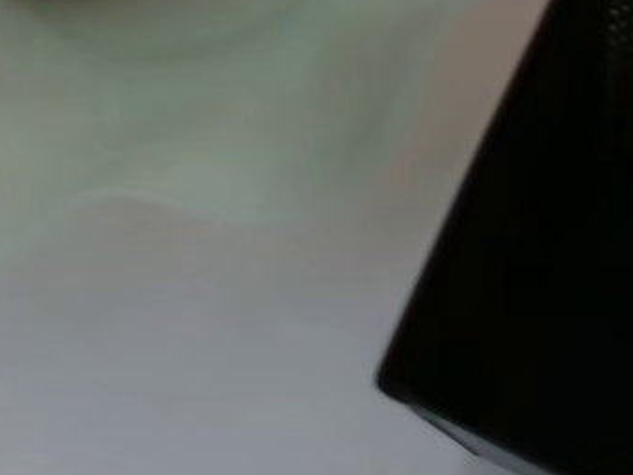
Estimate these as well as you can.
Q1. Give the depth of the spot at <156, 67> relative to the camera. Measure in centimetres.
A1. 26.6 centimeters

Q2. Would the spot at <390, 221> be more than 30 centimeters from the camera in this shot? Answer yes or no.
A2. no

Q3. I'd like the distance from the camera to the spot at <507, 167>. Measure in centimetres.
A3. 15.1 centimeters

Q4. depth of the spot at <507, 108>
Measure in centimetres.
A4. 13.6 centimeters

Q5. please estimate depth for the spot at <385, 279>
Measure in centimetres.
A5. 24.3 centimeters

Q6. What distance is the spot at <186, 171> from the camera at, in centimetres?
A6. 25.9 centimeters

